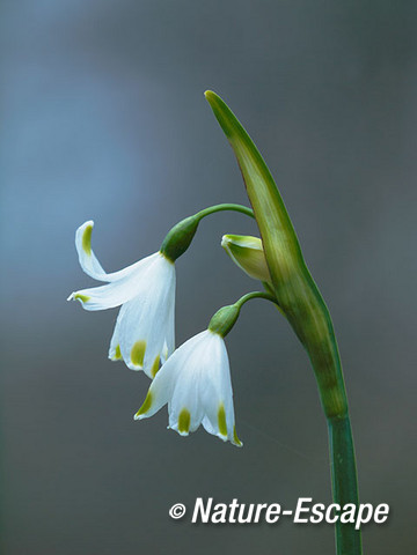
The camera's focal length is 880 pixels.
How wide is the white petal at (x=148, y=320), so I know how far to open the claw? Answer in millimeters.
around 7 mm
What is the real-world size of the white petal at (x=148, y=320) at its longest? Answer in millimeters.
around 15 mm
